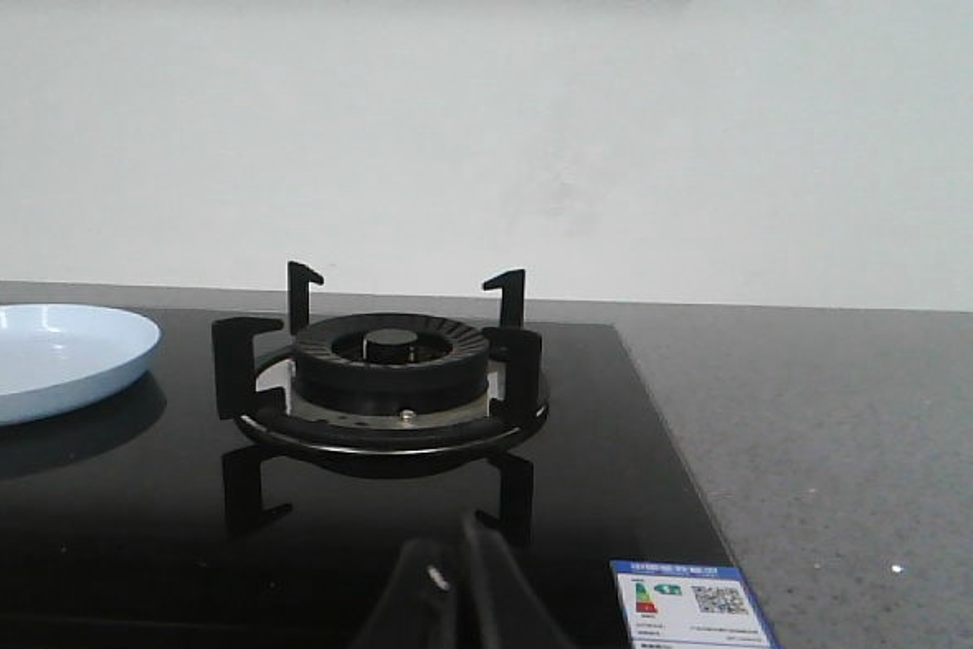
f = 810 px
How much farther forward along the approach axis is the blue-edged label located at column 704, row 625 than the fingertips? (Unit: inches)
About 4.8 in, forward only.
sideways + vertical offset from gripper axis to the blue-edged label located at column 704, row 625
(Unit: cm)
Go 8.2 cm to the right and 9.7 cm down.
